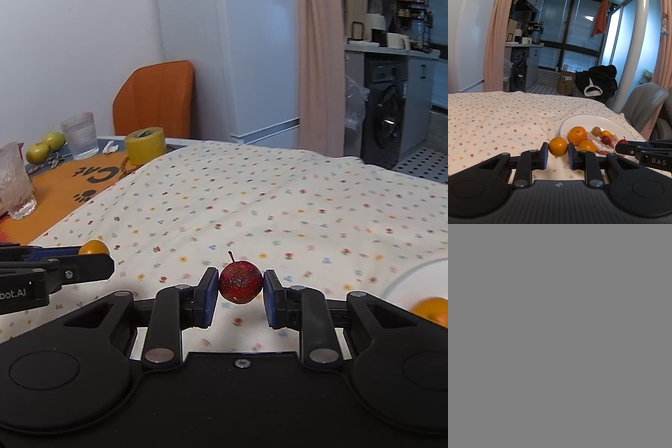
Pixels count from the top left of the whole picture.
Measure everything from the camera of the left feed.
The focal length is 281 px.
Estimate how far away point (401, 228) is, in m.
0.283
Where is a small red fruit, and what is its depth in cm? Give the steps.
Pixel: (240, 283)
Opposite edges: (228, 300), (250, 262)
Size in the image = √((250 - 228)² + (300 - 262)²) = 44 px
Real size ≈ 2.2 cm
Depth = focal length × real size / size in the image = 281 × 2.2 / 44 = 14.1 cm
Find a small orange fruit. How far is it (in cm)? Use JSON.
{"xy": [94, 248], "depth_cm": 17.9}
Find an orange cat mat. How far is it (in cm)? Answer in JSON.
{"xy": [84, 181], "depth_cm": 47.6}
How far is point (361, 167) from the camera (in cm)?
40.0
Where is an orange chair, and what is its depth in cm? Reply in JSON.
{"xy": [154, 97], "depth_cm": 108.5}
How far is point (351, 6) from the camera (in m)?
1.150
